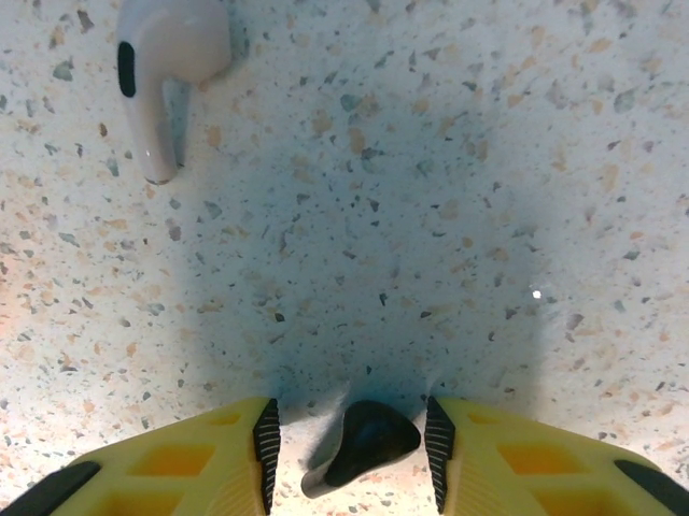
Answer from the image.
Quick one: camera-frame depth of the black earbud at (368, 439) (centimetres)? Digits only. 8.5
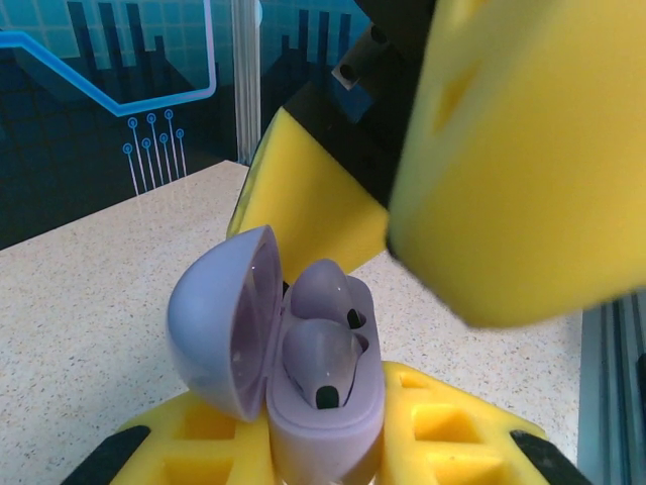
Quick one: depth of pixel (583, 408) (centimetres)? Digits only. 37.8
